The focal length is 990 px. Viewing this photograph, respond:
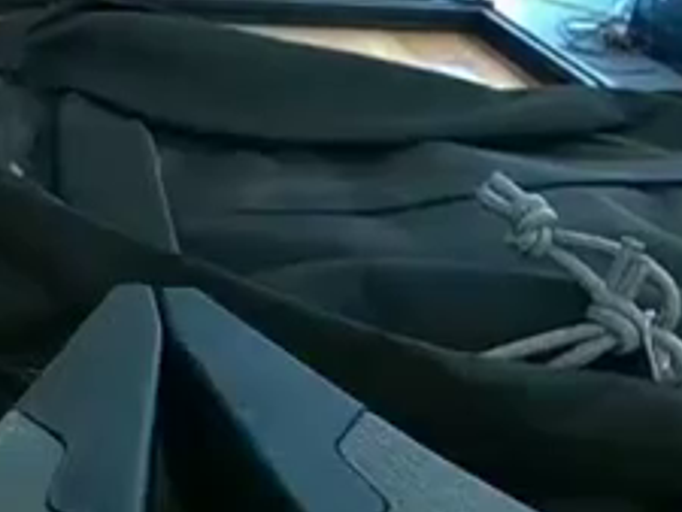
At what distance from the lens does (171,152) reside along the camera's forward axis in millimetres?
408

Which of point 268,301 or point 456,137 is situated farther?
point 456,137

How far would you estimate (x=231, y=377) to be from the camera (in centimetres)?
8.4

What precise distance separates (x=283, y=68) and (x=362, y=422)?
385 mm

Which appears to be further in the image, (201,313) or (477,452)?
(477,452)

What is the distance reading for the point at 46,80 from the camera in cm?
39.6

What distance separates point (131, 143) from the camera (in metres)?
0.369

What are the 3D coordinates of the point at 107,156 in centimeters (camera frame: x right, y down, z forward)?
(-8.5, -3.6, 35.6)

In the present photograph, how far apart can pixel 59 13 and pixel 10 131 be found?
0.304ft

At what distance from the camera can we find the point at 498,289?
0.912 feet

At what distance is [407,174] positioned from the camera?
1.339 ft

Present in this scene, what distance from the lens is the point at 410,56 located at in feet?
2.393

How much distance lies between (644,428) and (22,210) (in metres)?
0.160

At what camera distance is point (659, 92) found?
1.600 feet

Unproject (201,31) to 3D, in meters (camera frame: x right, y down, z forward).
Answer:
(-0.063, -0.102, 0.445)

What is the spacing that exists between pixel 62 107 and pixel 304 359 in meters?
0.192

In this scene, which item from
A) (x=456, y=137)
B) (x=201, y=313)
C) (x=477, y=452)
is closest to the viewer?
(x=201, y=313)

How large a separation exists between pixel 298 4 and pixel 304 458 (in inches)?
28.88

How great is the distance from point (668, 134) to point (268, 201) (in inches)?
7.27

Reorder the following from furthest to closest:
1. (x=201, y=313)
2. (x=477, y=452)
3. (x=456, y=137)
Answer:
(x=456, y=137), (x=477, y=452), (x=201, y=313)

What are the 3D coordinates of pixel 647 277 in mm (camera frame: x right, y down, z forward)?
(74, 5, 277)

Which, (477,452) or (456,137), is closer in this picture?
(477,452)

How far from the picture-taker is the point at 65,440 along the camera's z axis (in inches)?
2.70
